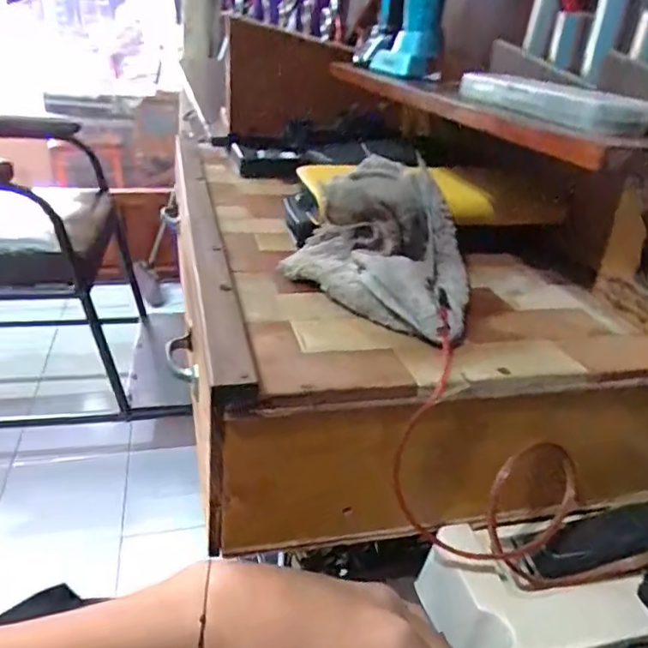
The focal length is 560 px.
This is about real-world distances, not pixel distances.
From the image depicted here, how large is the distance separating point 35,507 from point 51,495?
47 millimetres

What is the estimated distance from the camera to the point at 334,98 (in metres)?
0.67

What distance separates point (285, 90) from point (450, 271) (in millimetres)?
542

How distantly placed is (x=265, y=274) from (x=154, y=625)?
228 mm

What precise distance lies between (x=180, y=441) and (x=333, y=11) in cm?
118.0

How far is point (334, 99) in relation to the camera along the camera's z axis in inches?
26.52

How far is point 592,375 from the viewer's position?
1.034 feet

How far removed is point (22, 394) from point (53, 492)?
501 mm

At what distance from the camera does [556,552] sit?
33.6cm

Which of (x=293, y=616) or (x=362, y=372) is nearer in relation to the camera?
(x=293, y=616)

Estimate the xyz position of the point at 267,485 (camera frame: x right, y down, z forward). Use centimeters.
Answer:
(-3.1, 8.7, 30.3)

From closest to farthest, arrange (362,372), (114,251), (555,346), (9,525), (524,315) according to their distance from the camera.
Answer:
(362,372), (555,346), (524,315), (9,525), (114,251)

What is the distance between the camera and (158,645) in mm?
249

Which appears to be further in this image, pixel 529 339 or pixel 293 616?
pixel 529 339

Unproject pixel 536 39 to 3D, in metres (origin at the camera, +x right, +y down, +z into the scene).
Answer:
(0.157, -0.212, 0.417)

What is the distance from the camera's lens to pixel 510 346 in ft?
1.09

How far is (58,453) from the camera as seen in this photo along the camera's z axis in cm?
154.8

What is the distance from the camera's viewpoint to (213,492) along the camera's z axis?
0.970ft

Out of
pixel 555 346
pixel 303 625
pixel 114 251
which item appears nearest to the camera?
pixel 303 625

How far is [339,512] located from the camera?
12.60 inches

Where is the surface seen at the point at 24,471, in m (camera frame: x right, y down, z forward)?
(-0.809, 0.399, 1.518)

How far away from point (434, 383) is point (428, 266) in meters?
0.12
